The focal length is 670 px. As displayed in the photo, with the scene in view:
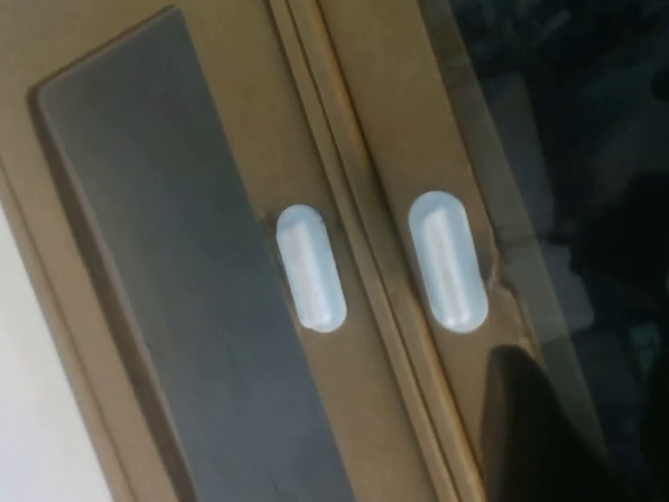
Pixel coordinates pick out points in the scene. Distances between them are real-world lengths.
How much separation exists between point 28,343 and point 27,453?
0.041 meters

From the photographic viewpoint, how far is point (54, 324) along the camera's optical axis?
26.4 cm

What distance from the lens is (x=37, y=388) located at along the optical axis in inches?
10.19

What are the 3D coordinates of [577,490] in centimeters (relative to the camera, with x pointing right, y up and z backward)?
(2.5, -2.5, -7.0)

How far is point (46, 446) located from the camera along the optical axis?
25.5 cm

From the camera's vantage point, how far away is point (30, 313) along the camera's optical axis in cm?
26.6

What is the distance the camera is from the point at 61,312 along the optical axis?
10.32 inches

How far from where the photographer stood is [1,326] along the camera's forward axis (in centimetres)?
25.4

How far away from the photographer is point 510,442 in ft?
0.268

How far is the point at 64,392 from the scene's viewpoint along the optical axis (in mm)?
268

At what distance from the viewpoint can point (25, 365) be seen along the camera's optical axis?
258 mm

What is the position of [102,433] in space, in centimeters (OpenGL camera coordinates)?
(-9.0, -7.1, -26.2)

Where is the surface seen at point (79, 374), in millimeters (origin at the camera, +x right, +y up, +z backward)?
(-99, -48, -263)
